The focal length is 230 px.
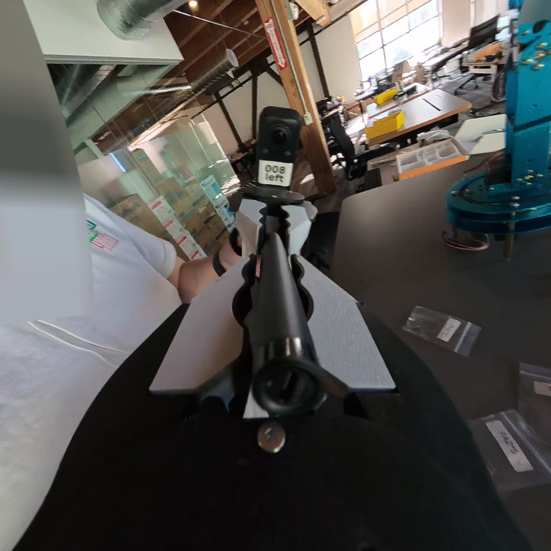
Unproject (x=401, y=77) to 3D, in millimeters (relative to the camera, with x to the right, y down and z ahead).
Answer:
(1950, -3053, 3567)

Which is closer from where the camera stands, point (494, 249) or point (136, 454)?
point (136, 454)

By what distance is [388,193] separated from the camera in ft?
1.807

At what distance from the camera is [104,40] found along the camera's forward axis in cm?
225.3

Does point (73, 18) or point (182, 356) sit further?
point (73, 18)

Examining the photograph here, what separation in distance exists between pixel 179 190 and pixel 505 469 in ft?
10.719

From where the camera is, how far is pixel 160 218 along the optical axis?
258.8 centimetres

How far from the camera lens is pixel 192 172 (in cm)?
311.0

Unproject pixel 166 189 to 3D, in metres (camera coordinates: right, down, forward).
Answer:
(-1.284, -1.014, 2.717)

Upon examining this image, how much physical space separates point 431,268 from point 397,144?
2426 millimetres

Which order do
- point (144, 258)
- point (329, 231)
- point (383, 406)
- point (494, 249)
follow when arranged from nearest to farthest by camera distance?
point (383, 406), point (494, 249), point (144, 258), point (329, 231)

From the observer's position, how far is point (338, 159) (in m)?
4.187

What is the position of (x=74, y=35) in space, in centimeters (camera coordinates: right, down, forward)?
(-176.9, -211.1, 203.1)

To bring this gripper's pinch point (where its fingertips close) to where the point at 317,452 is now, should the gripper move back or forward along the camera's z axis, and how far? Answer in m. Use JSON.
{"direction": "back", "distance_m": 0.105}

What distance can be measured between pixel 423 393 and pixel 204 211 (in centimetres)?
342.2

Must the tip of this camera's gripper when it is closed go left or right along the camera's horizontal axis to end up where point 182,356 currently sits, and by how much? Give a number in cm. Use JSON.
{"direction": "left", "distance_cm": 2.7}

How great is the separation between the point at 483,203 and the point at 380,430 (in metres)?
0.327

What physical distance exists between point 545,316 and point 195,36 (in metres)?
7.157

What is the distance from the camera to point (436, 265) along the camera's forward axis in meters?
0.323

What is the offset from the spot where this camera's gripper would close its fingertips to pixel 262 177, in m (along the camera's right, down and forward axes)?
(-0.014, -0.107, 0.129)

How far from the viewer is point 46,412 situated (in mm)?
188

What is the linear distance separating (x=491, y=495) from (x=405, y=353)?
33 millimetres

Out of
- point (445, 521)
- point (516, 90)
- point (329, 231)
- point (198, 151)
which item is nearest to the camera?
point (445, 521)

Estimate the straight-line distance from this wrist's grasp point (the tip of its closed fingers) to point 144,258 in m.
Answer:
0.296

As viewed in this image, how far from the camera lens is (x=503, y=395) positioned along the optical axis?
0.190 m

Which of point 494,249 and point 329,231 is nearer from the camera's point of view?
point 494,249

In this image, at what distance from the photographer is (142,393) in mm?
62
